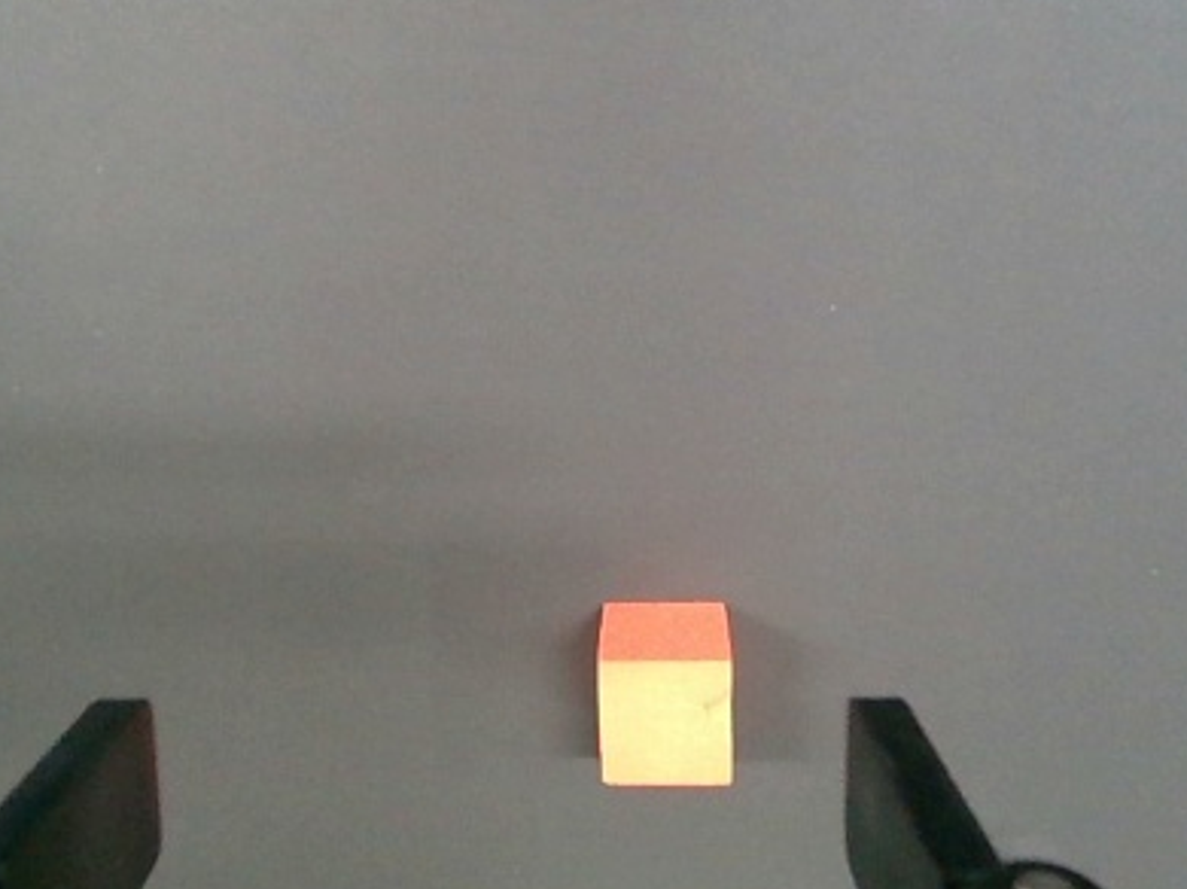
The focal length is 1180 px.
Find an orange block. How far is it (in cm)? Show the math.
Location: (665, 653)
Edges: (665, 604), (665, 783)
Size in the image = 783 - 604 = 179 px
Real size ~ 8.2 cm
Depth = focal length * real size / size in the image = 1180 * 8.2 / 179 = 54.1 cm
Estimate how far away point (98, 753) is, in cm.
13.6
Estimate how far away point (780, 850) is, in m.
0.61
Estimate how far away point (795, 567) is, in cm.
57.7
